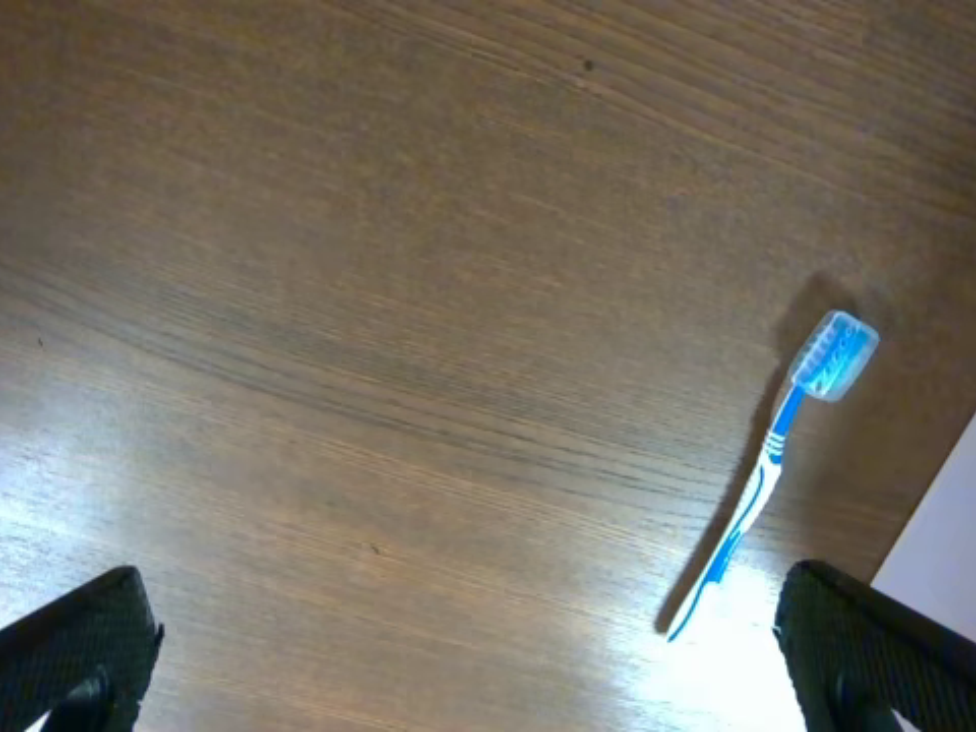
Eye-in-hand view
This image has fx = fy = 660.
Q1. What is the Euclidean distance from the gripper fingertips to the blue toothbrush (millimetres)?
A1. approx. 242 mm

